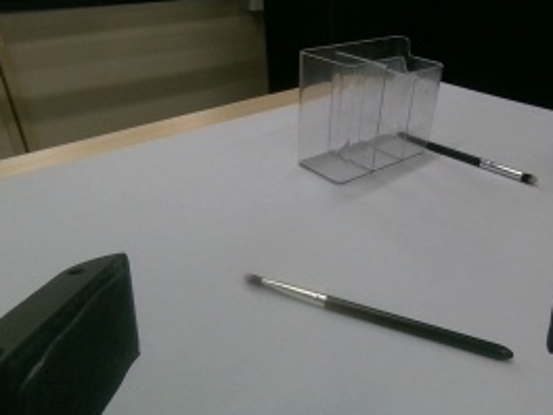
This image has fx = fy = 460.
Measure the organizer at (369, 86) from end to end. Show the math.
Actual size ≈ 12.3 cm
Edge pixels: (368, 173), (371, 41)
Apparent size = √((371 − 368)² + (173 − 41)²) = 132 px
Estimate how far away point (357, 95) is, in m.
0.352
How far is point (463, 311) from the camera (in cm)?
26.6
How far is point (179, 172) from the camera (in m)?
0.402
